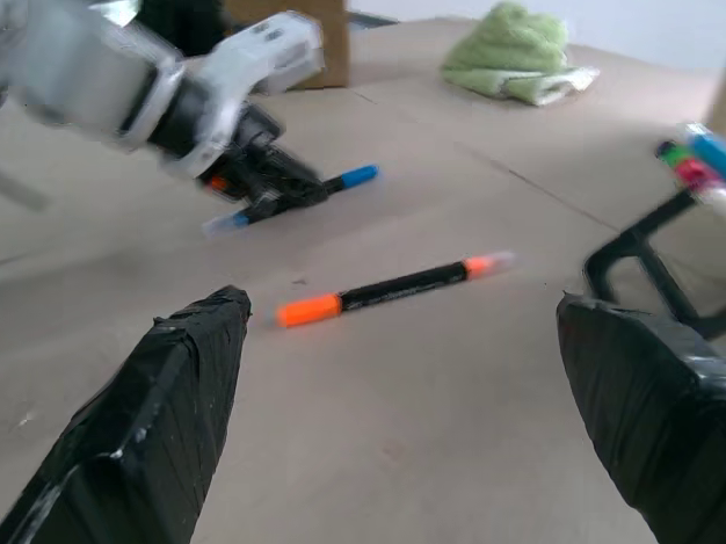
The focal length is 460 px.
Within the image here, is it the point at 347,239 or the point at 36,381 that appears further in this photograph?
the point at 347,239

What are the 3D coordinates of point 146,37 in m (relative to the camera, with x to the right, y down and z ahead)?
(-0.110, -0.119, 0.229)

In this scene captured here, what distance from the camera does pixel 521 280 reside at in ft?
0.881

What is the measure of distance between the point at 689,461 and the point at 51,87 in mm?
266

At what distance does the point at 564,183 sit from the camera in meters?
0.346

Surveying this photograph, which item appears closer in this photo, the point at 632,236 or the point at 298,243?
the point at 632,236

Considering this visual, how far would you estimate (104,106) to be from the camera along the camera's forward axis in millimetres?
224

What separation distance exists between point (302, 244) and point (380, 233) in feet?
0.174

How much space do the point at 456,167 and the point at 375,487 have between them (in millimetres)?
267

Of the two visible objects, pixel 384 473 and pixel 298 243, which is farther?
pixel 298 243

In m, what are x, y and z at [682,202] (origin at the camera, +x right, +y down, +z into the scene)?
(0.147, -0.032, 0.211)

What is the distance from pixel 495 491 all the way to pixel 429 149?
299 millimetres

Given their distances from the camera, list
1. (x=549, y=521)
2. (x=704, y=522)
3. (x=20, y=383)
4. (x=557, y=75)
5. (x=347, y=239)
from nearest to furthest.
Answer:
(x=704, y=522) → (x=549, y=521) → (x=20, y=383) → (x=347, y=239) → (x=557, y=75)

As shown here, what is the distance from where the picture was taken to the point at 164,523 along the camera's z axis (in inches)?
2.51

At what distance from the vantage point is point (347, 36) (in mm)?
512

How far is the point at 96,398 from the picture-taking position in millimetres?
69

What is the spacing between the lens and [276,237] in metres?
0.311

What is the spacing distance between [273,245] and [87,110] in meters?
0.129

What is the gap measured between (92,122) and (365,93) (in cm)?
35.8

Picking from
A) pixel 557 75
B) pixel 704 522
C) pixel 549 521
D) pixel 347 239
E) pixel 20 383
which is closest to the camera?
pixel 704 522

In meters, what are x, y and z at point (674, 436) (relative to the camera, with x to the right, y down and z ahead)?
(0.043, 0.023, 0.064)

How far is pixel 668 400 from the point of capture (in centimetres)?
6.5

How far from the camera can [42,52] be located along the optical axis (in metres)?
0.204
